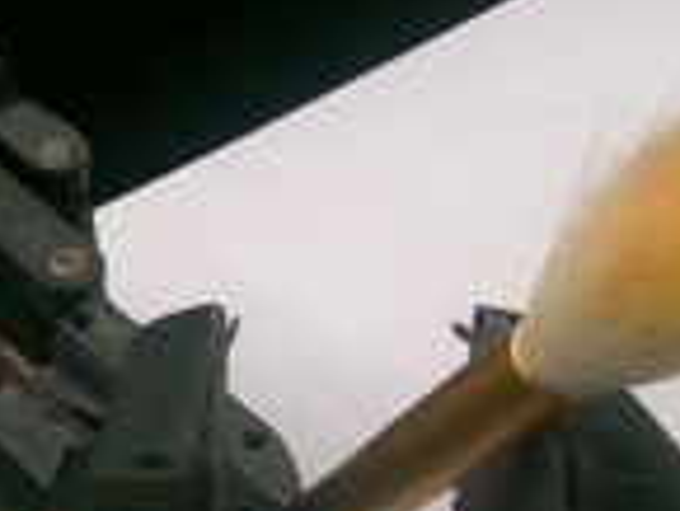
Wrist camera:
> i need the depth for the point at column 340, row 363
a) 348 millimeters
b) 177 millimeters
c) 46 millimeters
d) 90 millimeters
a) 348 millimeters
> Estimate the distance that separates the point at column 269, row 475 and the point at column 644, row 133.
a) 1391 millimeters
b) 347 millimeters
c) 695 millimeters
b) 347 millimeters
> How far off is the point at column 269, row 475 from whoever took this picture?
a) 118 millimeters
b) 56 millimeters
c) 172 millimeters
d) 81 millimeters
a) 118 millimeters
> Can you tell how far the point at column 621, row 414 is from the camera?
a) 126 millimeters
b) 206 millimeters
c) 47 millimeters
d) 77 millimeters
d) 77 millimeters
